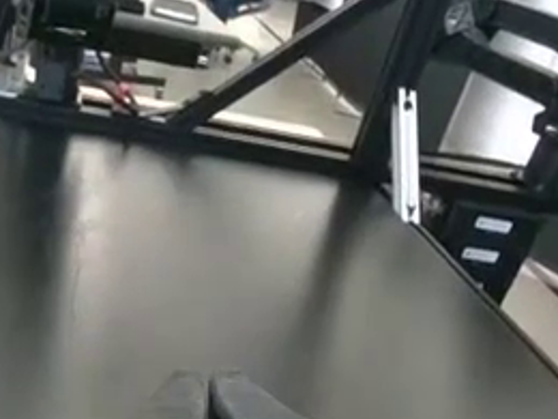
### how about the surface at (258, 374), is it farther than 850 mm from the camera
(yes/no)
No

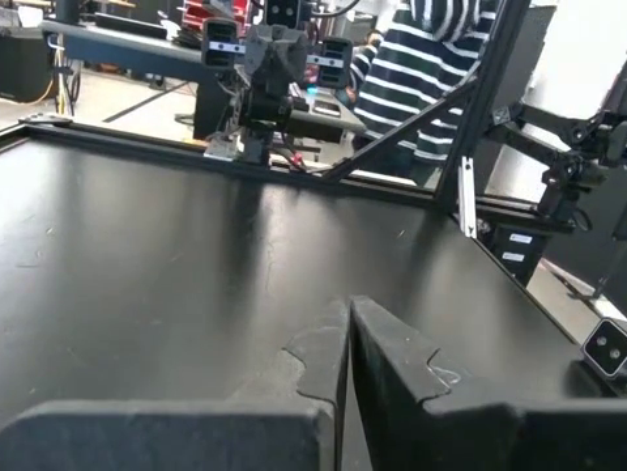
### how about the surface at (459, 189), is it farther than 1300 mm from the camera
(yes/no)
No

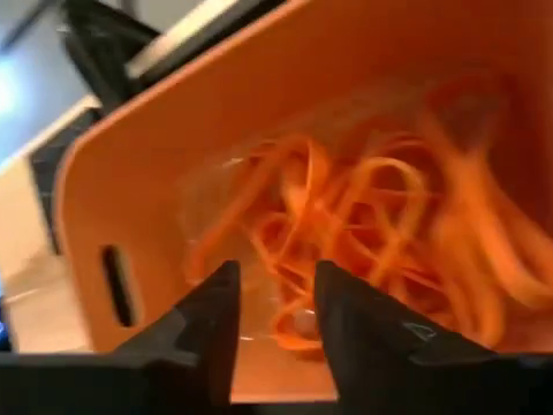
### how about the surface at (159, 68), is it farther than 100 mm from the camera
(yes/no)
Yes

